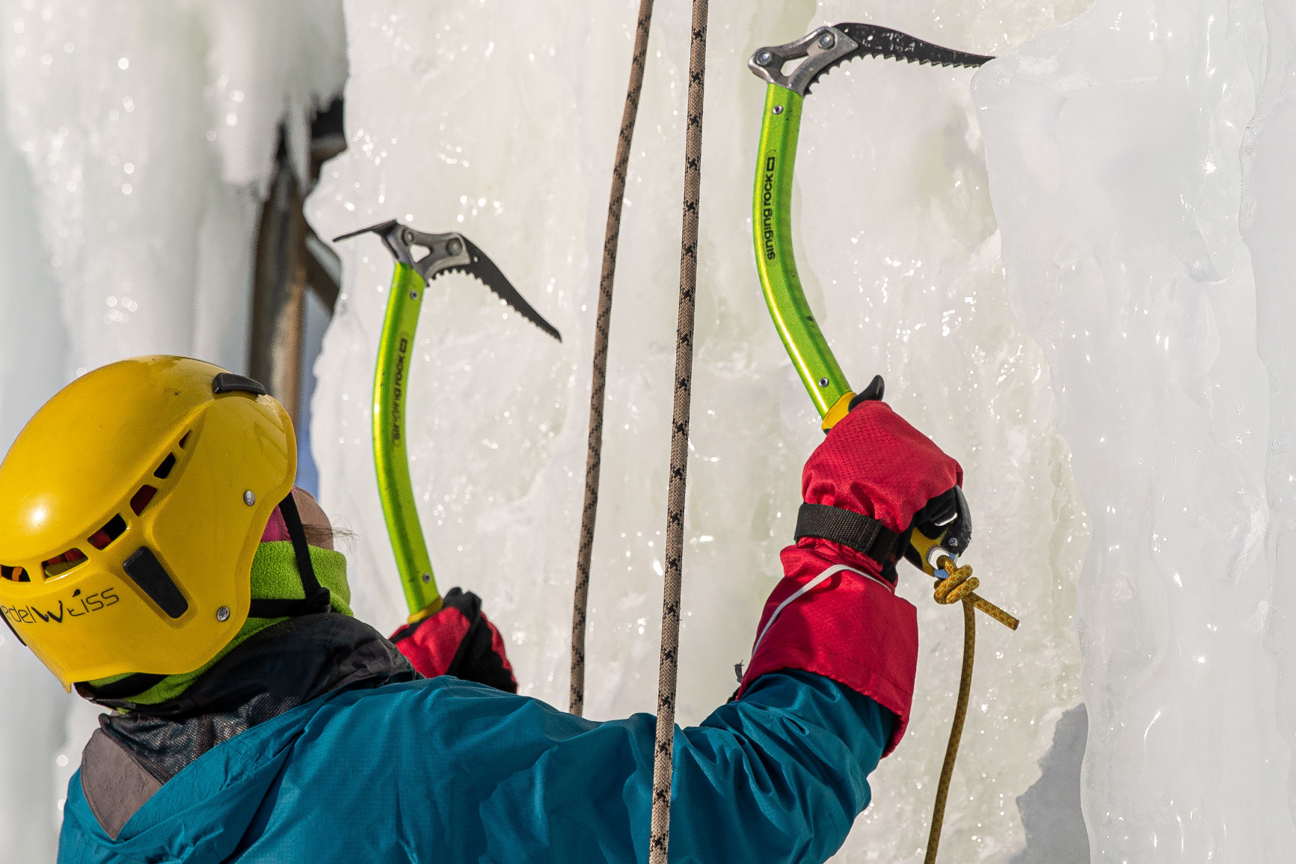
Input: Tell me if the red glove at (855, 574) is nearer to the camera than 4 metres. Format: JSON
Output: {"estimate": true}
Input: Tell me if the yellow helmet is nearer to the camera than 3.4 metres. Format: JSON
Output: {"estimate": true}
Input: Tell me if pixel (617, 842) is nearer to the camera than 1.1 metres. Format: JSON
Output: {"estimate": false}
